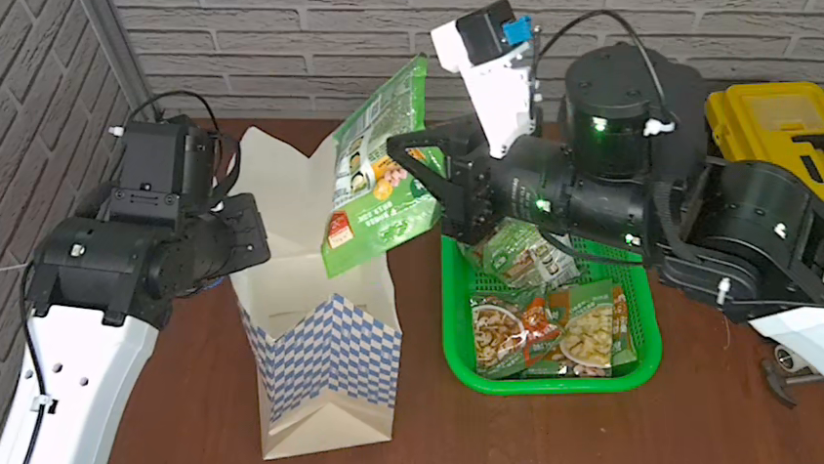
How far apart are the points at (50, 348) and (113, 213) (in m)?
0.110
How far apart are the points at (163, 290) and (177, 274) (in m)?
0.020
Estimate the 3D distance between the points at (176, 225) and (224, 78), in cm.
76.7
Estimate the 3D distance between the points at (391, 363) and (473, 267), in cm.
33.4
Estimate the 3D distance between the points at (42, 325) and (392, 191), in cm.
24.1
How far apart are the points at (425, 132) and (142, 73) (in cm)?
86.0
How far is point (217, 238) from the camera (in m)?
0.577
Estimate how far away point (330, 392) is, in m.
0.782
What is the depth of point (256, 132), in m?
0.774
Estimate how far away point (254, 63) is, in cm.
118.0
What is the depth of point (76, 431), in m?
0.406
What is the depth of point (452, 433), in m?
0.890
